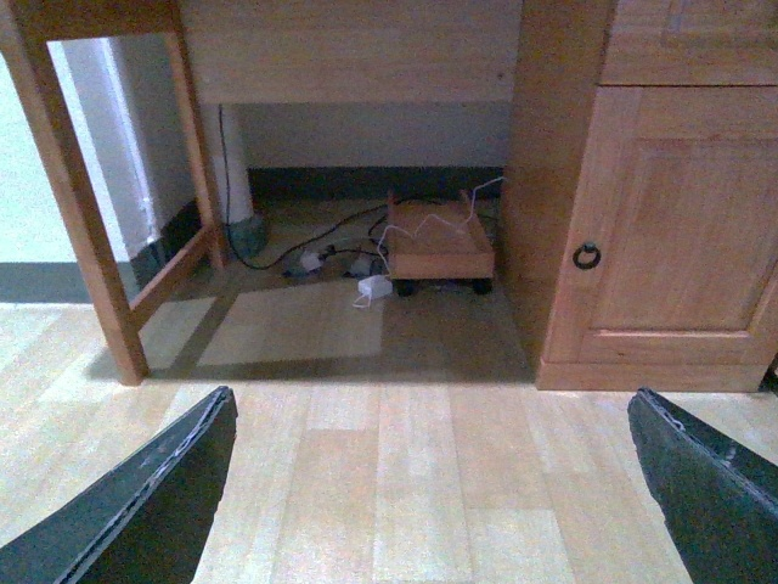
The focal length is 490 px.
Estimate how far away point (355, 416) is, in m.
0.848
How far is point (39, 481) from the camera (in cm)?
73.4
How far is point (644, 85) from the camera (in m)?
0.645
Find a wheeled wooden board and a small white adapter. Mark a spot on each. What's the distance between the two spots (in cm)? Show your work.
Wheeled wooden board: pixel (457, 260), depth ≈ 119.9 cm
Small white adapter: pixel (377, 286), depth ≈ 119.7 cm
Offset in the image plane ≈ 20.8 cm
Depth offset = 119.9 − 119.7 = 0.2 cm
Total distance = √(offset in the image plane² + depth offset²) = √(20.8² + 0.2²) = 20.8 cm
